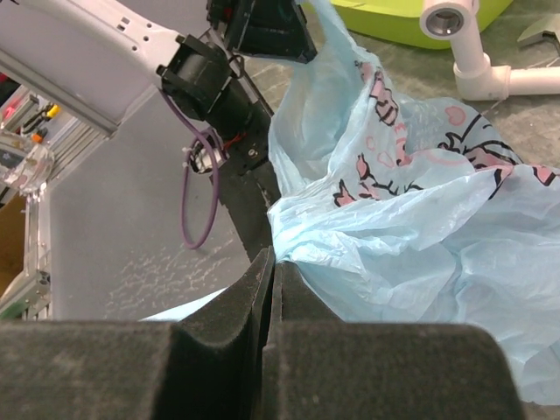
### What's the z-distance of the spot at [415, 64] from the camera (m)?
about 0.47m

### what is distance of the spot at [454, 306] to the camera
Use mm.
about 168mm

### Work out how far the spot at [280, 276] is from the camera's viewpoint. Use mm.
about 109mm

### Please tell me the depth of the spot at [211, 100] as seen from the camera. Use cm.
about 49cm

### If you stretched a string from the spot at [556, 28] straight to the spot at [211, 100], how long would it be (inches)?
about 15in

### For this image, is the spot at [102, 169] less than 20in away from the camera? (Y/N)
N

